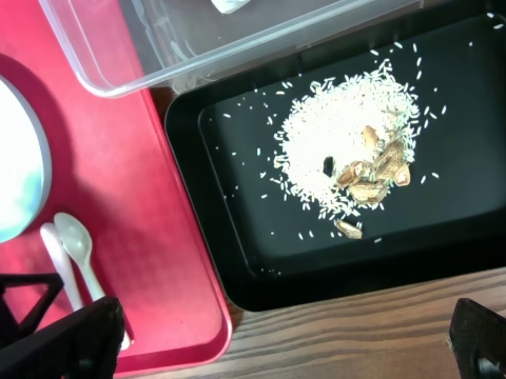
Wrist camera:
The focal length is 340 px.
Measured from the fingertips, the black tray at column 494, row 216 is 245 mm away.
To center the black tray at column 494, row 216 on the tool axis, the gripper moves 166 mm to the right and 62 mm down.
